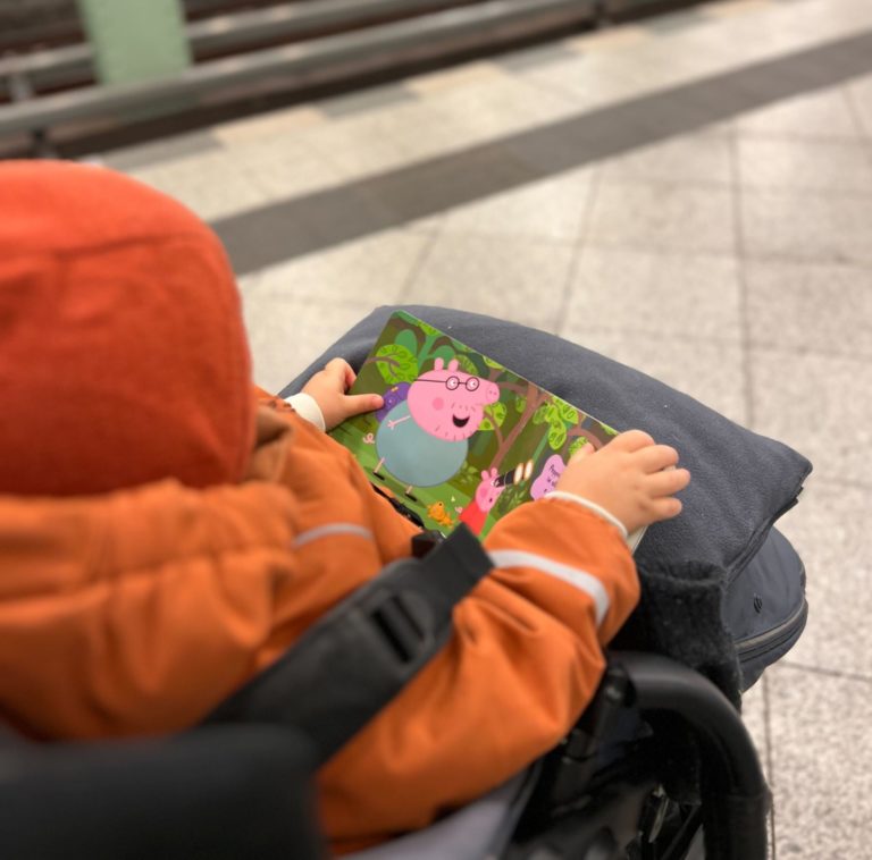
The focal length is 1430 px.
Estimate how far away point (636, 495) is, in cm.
84.0
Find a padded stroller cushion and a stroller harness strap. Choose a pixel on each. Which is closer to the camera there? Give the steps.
Padded stroller cushion: pixel (650, 405), depth ~ 96.7 cm
Stroller harness strap: pixel (362, 648), depth ~ 70.5 cm
Depths: 70.5 < 96.7
Closer: stroller harness strap
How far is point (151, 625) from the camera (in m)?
0.639
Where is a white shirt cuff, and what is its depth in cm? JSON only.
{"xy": [590, 507], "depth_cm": 82.9}
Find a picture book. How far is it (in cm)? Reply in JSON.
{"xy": [458, 429], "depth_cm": 96.9}
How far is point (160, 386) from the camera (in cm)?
67.3
